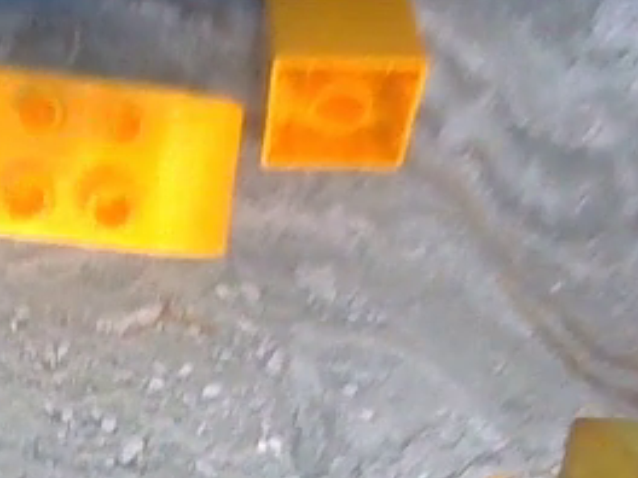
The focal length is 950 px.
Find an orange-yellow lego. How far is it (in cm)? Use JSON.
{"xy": [39, 155], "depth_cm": 18.0}
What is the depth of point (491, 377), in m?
0.219
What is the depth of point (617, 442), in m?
0.081
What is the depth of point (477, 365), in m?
0.219
